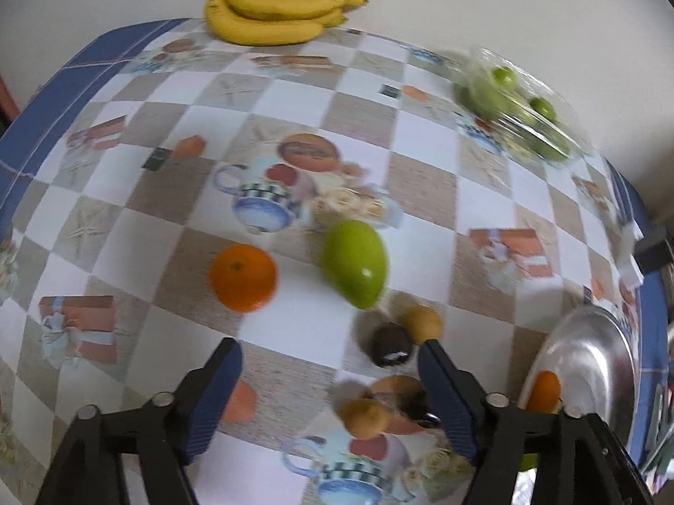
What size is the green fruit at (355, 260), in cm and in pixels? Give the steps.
Real size: about 4.7 cm
Edge pixels: (332, 228), (380, 293)
Size in pixels = sqrt((380 - 332)^2 + (293 - 228)^2) = 81 px
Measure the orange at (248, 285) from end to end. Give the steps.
Real size: about 3.8 cm
Edge pixels: (226, 248), (261, 306)
Size in pixels = sqrt((261 - 226)^2 + (306 - 248)^2) = 68 px
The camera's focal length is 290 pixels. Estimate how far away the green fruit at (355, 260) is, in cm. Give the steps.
Depth = focal length * real size / size in pixels = 290 * 4.7 / 81 = 16.8 cm
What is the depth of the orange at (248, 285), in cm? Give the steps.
Depth = focal length * real size / size in pixels = 290 * 3.8 / 68 = 16.2 cm
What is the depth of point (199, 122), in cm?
22.2
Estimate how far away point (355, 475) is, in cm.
14.3
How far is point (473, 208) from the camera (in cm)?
22.2
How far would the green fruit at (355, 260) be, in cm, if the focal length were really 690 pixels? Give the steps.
Depth = focal length * real size / size in pixels = 690 * 4.7 / 81 = 40.0 cm
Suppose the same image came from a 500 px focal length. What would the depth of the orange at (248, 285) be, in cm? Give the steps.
Depth = focal length * real size / size in pixels = 500 * 3.8 / 68 = 27.9 cm
